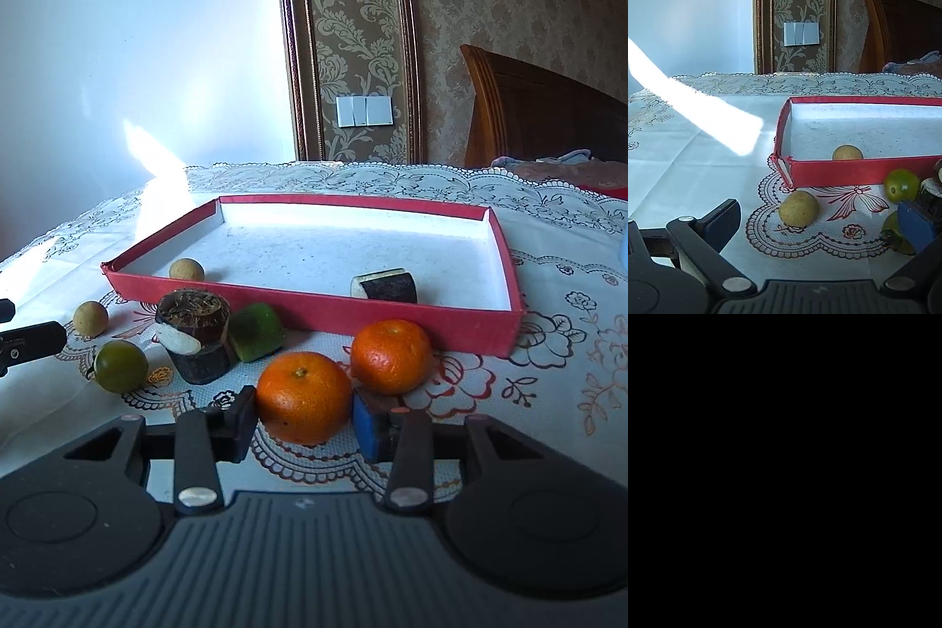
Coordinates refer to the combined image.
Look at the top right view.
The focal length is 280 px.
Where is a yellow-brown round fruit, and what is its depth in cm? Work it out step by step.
Location: (799, 209)
Edges: (785, 225), (813, 195)
Size in pixels = √((813 - 785)² + (225 - 195)²) = 41 px
Real size ≈ 3.2 cm
Depth = focal length × real size / size in pixels = 280 × 3.2 / 41 = 21.9 cm
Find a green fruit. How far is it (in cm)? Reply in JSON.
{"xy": [900, 184], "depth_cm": 23.1}
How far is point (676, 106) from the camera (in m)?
0.479
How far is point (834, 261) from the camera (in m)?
0.181
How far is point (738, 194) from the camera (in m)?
0.247
